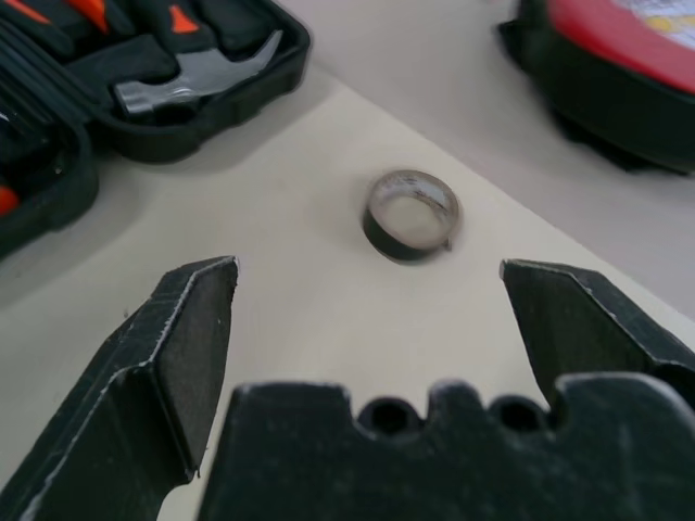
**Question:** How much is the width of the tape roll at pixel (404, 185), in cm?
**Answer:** 4.9 centimetres.

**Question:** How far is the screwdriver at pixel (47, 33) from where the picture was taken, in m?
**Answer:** 0.220 metres.

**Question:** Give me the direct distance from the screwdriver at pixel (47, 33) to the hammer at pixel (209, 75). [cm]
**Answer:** 8.3 centimetres.

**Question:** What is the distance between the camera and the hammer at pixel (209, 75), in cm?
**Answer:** 23.2 centimetres.

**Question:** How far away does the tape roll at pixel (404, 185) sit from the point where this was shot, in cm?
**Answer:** 23.5 centimetres.

